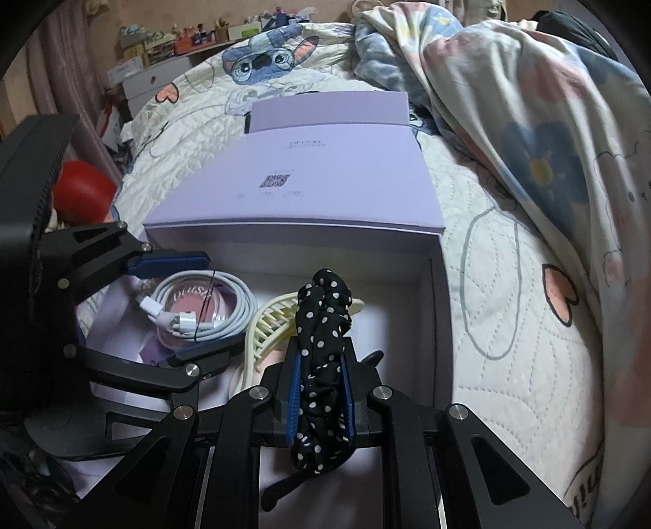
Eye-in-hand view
**For this photo, is the surface at (312, 127) or the surface at (394, 348) closer to the camera? Tell me briefly.**
Looks like the surface at (394, 348).

**Which is nearer to us in this shot, the surface at (479, 200) or the surface at (135, 278)? Tell me briefly.**
The nearer one is the surface at (135, 278).

**how far away is the surface at (523, 311) from the camera in this shot
Measure in centimetres. Tell me briefly.**
14 centimeters.

**Camera-to-surface at (319, 125) range (centimetres)? Tell me briefly.**
28 centimeters, roughly.

**Depth estimate for the surface at (330, 323), please. Measure in centimetres. Tell me briefly.**
About 11 centimeters from the camera.

